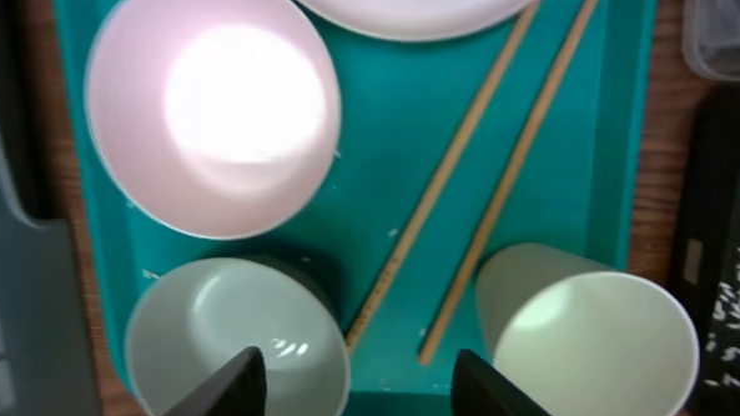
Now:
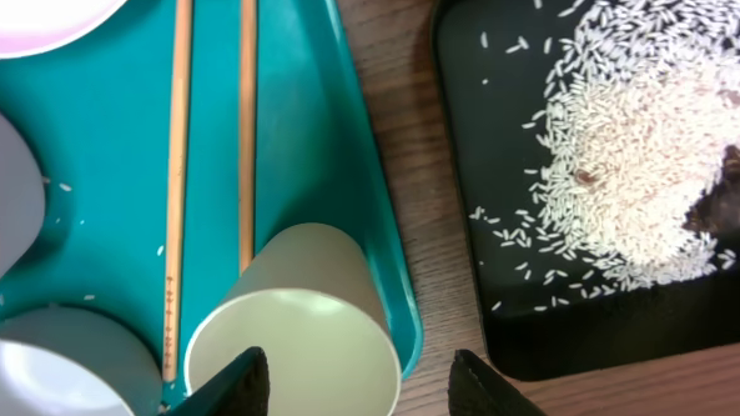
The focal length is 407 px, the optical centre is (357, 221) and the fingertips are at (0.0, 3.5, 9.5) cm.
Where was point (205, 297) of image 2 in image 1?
[416, 289]
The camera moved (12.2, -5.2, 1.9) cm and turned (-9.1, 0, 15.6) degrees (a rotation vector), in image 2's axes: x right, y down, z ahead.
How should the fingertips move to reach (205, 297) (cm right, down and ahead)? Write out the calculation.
Same point in image 1: (416, 289)
Lens distortion: small
Without the rotation = (416, 289) rotated by (9.1, 0, -15.6) degrees = (423, 206)
Parallax in x = 423 - 205 = 218 px
Pixels from centre = 423 - 357 = 66 px
Depth = (focal length × move right - pixels from centre × move ahead) / parallax = (407 × 12.2 - 66 × 1.9) / 218 = (4965.4 - 125.4) / 218 = 4840 / 218 = 22.2 cm
Right of the camera = (x - centre x) × depth / focal length = (205 - 357) × 22.2 / 407 = -8.3 cm
Down from the camera = (y - centre y) × depth / focal length = (297 - 221) × 22.2 / 407 = 4.1 cm
From the fingertips = (right, down, depth) - fingertips = (-8.3, 4.1, 22.2) - (0.0, 3.5, 9.5) = (-8.3, 0.6, 12.7) cm
Is that point where the fingertips would close? no
